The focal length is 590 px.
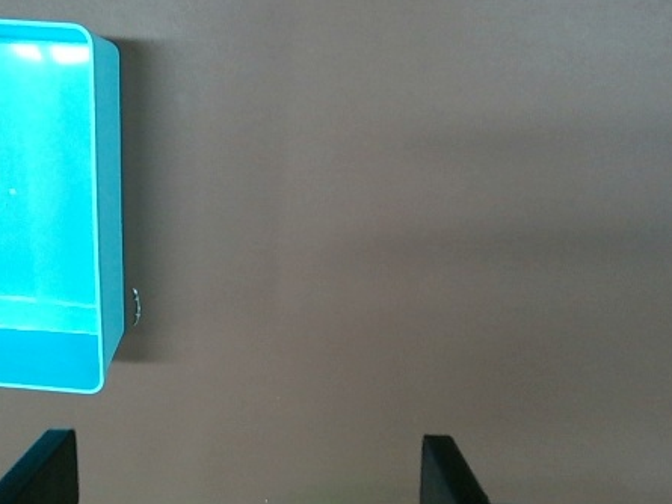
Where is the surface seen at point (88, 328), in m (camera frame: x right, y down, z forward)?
(-0.265, 0.082, 0.607)

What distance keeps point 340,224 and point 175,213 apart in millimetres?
167

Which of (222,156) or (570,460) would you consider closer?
(222,156)

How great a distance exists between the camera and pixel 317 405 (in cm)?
65.4

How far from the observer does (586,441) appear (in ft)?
2.259

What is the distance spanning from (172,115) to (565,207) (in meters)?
0.400

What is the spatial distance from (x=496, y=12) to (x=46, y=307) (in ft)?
1.758

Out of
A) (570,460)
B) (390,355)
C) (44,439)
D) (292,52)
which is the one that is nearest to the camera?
(44,439)

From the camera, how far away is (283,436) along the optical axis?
66.3 cm

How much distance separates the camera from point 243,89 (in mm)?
551

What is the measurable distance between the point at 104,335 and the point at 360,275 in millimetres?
260

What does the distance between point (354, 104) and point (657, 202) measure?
32.2 centimetres

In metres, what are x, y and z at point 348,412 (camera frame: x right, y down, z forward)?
(0.013, 0.180, 0.659)

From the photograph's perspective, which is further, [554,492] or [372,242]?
[554,492]

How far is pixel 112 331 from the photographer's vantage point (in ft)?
1.850

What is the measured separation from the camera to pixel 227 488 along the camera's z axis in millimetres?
679

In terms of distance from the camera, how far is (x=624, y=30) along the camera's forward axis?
22.05 inches

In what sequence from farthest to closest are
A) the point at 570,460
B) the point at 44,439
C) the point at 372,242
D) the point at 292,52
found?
1. the point at 570,460
2. the point at 372,242
3. the point at 292,52
4. the point at 44,439

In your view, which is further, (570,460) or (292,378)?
(570,460)

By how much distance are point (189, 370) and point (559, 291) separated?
1.323 feet

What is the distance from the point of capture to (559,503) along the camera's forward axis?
711 millimetres

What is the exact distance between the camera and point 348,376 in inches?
25.44

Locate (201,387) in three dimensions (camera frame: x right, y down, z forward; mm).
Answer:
(-149, 150, 639)
